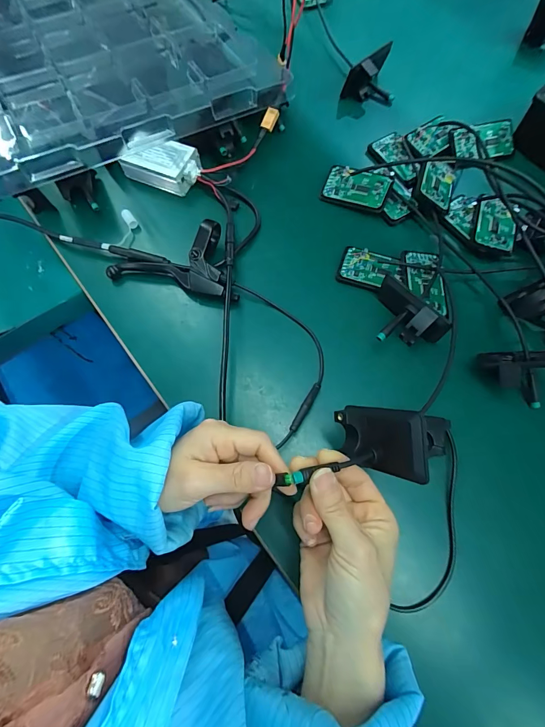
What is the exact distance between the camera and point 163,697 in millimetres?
184

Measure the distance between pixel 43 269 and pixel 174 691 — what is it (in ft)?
1.591

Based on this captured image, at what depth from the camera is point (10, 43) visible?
466mm

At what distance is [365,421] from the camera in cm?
25.9

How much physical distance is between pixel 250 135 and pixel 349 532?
1.609ft

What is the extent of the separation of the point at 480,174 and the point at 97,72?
1.636 ft

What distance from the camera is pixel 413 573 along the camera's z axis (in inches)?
12.51

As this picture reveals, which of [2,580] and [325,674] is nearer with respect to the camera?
[2,580]

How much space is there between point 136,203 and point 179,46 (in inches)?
7.82

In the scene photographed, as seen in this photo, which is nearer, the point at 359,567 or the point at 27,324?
the point at 359,567

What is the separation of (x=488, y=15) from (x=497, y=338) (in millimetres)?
575

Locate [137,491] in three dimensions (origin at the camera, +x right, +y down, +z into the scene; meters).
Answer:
(-0.087, 0.082, 0.226)

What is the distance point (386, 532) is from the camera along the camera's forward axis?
9.24 inches

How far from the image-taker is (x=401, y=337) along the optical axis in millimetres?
378

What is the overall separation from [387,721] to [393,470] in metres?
0.135

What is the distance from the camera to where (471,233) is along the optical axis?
1.344ft

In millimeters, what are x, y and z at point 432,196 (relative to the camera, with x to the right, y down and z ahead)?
(185, -194, 407)

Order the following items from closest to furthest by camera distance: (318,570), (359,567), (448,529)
(359,567)
(318,570)
(448,529)

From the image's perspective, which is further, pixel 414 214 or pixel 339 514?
pixel 414 214

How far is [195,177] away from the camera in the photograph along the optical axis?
44.4 cm

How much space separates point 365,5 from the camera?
0.600m

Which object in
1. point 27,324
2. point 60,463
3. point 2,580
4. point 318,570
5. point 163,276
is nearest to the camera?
point 2,580

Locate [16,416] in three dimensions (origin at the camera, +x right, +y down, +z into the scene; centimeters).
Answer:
(-21.7, 4.5, 29.7)
